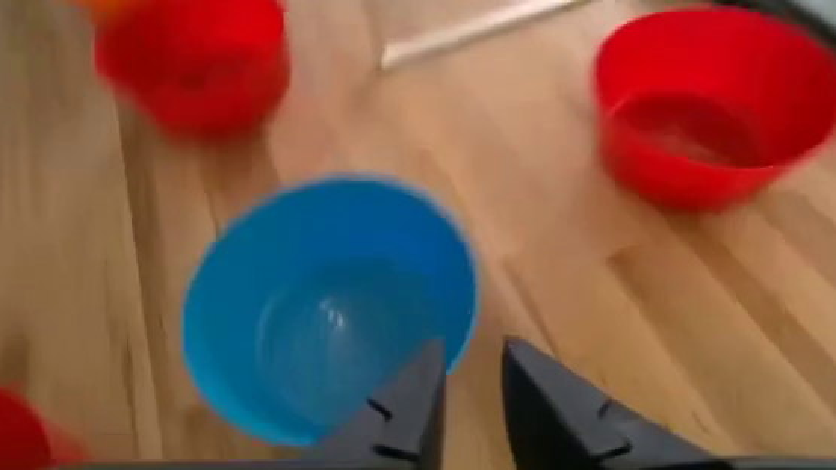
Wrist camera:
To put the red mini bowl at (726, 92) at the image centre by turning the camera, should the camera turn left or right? right
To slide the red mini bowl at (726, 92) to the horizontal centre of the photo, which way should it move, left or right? left
